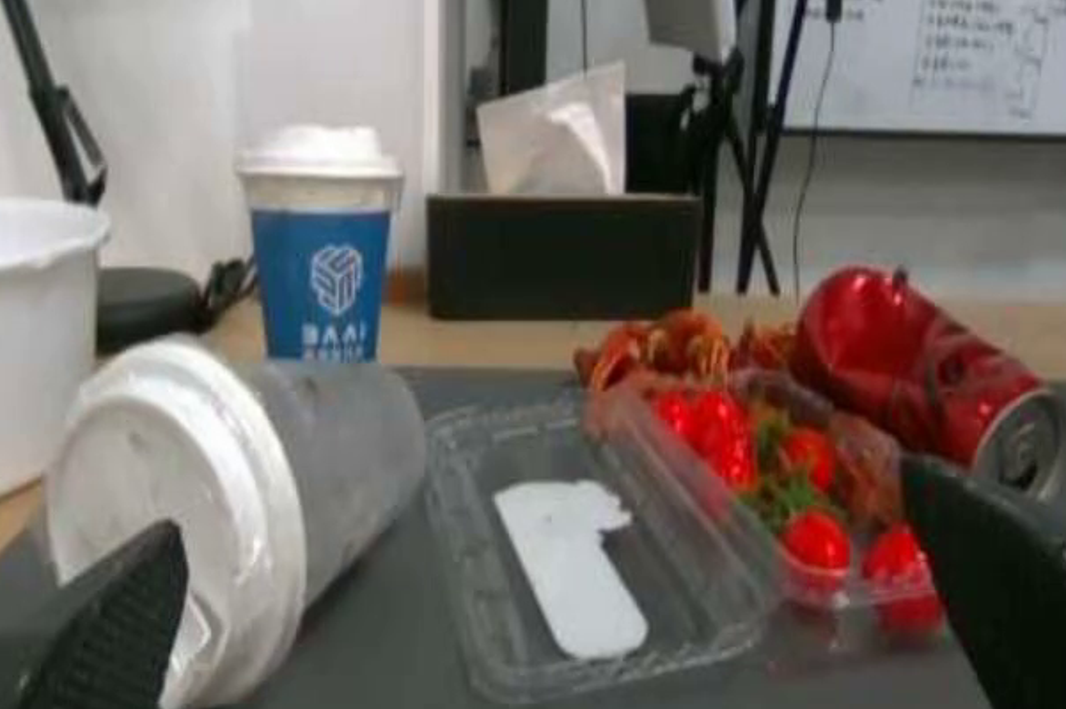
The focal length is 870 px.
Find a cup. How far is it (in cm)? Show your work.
Location: (321, 188)
Endpoints: (254, 243), (387, 243)
Apparent size = 387 − 254 = 133 px
Physical size ≈ 6.9 cm
Depth = focal length × physical size ÷ apparent size = 870 × 6.9 ÷ 133 = 45.1 cm
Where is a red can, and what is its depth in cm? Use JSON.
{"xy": [877, 348], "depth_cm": 45.7}
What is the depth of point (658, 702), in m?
0.28
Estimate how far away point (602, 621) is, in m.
0.32
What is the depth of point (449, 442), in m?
0.45
